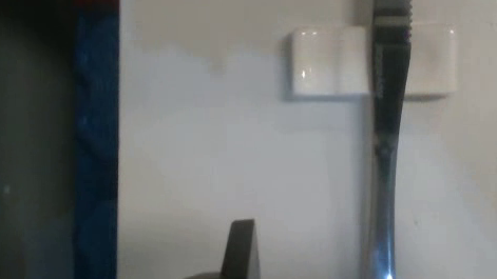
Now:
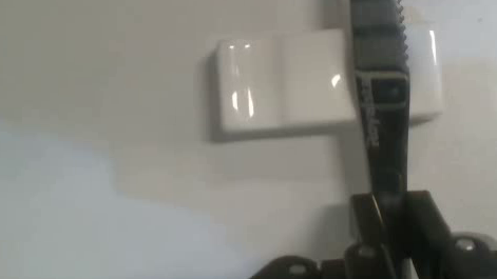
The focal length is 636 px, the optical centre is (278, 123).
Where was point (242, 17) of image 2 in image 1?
[312, 10]
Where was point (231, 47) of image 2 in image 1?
[303, 34]
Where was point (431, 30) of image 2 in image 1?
[451, 30]
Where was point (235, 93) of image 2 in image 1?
[304, 67]
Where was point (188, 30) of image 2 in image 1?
[272, 17]
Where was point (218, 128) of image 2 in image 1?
[290, 93]
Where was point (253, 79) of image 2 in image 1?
[317, 58]
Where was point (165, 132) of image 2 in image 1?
[250, 91]
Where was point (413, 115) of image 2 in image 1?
[431, 94]
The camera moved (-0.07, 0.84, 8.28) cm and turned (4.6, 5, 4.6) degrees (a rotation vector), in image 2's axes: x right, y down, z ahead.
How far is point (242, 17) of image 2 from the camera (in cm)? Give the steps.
Same point in image 1: (312, 10)
Lens distortion: small
Without the rotation = (312, 10) rotated by (-4.6, -5, -4.6) degrees = (249, 62)
Parallax in y = 62 − 17 = 45 px
Pixels from centre = 62 − 123 = -61 px
Depth = (focal length × move down − pixels from centre × move ahead) ÷ parallax = (636 × 0.84 − (-61) × 8.28) ÷ 45 = (534.24 − (-505.08)) ÷ 45 = 1039.32 ÷ 45 = 23.1 cm
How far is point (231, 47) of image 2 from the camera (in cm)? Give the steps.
Same point in image 1: (303, 34)
Lens distortion: small
Without the rotation = (303, 34) rotated by (-4.6, -5, -4.6) degrees = (242, 86)
Parallax in y = 86 − 47 = 39 px
Pixels from centre = 86 − 123 = -37 px
Depth = (focal length × move down − pixels from centre × move ahead) ÷ parallax = (636 × 0.84 − (-37) × 8.28) ÷ 39 = (534.24 − (-306.36)) ÷ 39 = 840.6 ÷ 39 = 21.6 cm
